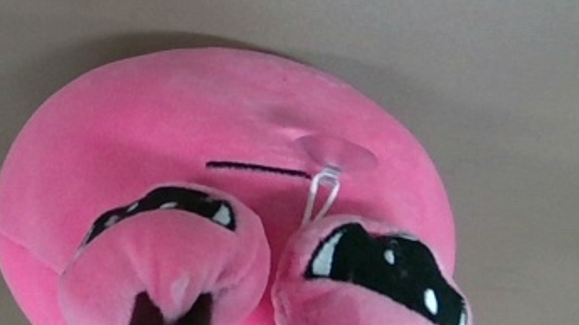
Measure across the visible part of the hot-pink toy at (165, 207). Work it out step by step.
Real span ≈ 20.1 cm
Edge pixels: (0, 176), (453, 262)
Span in the image = sqrt((453 - 0)^2 + (262 - 176)^2) = 461 px
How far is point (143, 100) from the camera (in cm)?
24.8
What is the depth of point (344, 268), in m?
0.176
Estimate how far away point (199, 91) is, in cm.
24.8
